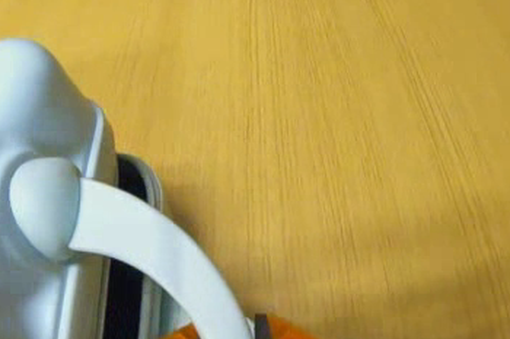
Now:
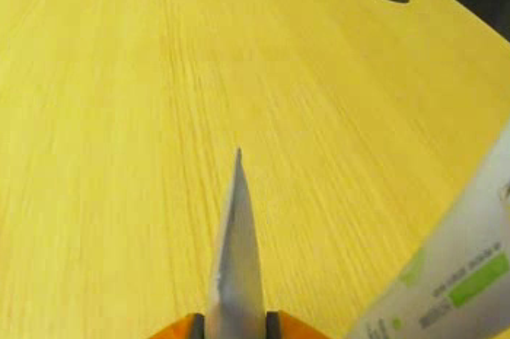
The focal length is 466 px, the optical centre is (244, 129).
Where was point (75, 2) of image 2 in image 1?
[300, 33]
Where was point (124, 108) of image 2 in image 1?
[404, 179]
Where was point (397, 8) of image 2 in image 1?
out of view
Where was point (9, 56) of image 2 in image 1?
[267, 118]
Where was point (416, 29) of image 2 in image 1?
out of view
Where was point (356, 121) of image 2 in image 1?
out of view
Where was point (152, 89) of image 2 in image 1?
[421, 152]
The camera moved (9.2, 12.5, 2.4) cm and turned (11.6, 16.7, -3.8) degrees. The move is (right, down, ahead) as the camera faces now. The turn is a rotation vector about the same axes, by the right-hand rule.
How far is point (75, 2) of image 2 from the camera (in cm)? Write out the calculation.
In image 1: (300, 33)
Lens distortion: too large to triangulate
Depth by eye ≈ 41.3 cm
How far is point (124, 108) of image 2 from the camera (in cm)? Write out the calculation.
In image 1: (404, 179)
Lens distortion: too large to triangulate
Depth by eye ≈ 29.3 cm
